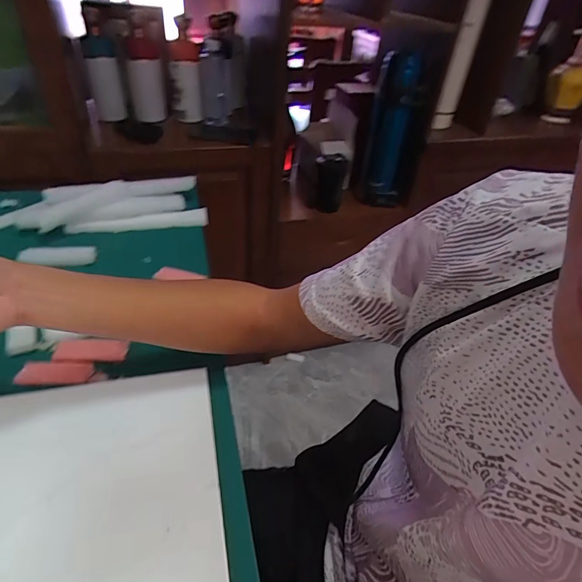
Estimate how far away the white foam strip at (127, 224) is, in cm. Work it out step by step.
Edge pixels: (64, 227), (208, 217)
Real size ~ 26.8 cm
Size in the image = sqrt((208 - 64)**2 + (227 - 217)**2) = 144 px
Focal length ~ 390 px
Distance = focal length * real size / size in the image = 390 * 26.8 / 144 = 72.6 cm
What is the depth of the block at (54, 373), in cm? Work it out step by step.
Edge pixels: (17, 374), (94, 374)
Real size ~ 9.1 cm
Size in the image = 94 - 17 = 77 px
Distance = focal length * real size / size in the image = 390 * 9.1 / 77 = 46.1 cm
